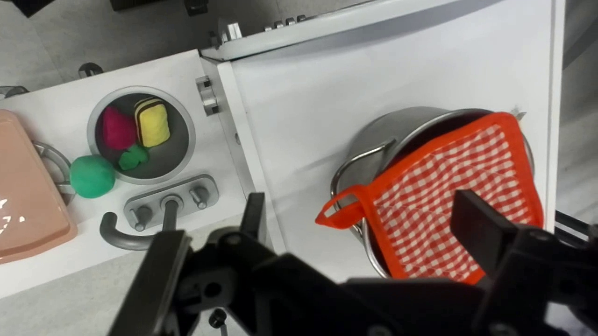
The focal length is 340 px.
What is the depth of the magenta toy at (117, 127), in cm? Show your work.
Physical size ≈ 11.0 cm
Endpoints: (109, 106), (134, 167)
Size in the image = √((134 - 109)² + (167 - 106)²) = 66 px
Distance from the camera = focal length × physical size / size in the image = 340 × 11.0 / 66 = 56.7 cm
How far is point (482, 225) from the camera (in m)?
0.129
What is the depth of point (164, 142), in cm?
61.4
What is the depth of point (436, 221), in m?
0.211
